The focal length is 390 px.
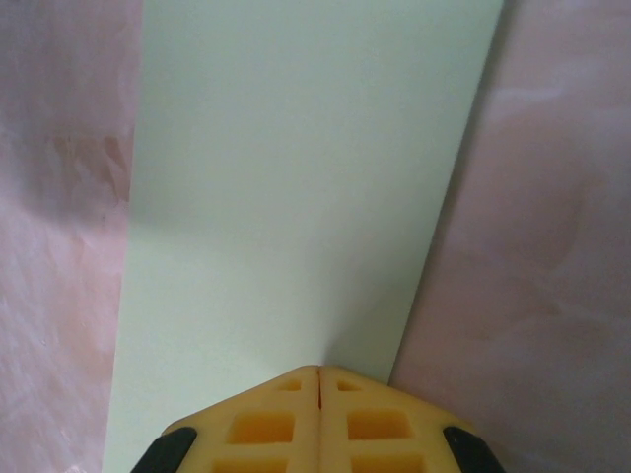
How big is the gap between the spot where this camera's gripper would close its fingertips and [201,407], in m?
0.051

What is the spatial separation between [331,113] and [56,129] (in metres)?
0.124

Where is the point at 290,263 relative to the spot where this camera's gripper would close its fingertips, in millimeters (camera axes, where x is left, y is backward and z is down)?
(7, -1, -30)

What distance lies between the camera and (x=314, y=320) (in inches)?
3.66

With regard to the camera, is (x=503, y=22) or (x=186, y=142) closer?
(x=503, y=22)

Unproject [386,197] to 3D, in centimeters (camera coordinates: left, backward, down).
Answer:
(-1.4, -7.8, -0.9)

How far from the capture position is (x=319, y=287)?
0.090m

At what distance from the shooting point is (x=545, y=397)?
0.067 m

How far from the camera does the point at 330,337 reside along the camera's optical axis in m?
0.091

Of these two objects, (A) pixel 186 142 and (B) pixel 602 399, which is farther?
(A) pixel 186 142

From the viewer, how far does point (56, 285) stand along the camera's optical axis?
0.170 metres

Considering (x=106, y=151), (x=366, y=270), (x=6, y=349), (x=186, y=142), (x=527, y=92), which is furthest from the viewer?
(x=6, y=349)

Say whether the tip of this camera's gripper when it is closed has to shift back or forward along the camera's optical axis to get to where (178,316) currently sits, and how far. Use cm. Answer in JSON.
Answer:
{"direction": "forward", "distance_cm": 3.0}

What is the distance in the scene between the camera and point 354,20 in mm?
75

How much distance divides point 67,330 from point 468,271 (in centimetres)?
17.6

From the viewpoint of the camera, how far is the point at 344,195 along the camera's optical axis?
83 mm

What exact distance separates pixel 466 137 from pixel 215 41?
0.067 metres

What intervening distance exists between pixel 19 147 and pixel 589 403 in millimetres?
216

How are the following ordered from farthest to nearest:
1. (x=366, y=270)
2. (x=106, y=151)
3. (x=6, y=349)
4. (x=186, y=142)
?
(x=6, y=349) > (x=106, y=151) > (x=186, y=142) > (x=366, y=270)

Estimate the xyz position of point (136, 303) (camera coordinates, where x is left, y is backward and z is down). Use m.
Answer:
(0.063, -0.136, 0.022)

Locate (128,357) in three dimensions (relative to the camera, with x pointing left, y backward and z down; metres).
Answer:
(0.071, -0.145, 0.044)

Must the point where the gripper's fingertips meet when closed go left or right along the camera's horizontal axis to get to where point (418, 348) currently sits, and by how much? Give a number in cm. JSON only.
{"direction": "right", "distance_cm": 2.0}

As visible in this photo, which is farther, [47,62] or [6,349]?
[6,349]

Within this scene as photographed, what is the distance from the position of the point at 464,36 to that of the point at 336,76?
25mm

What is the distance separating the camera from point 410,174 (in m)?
0.074

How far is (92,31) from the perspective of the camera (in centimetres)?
12.4

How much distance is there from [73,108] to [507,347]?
0.510 ft
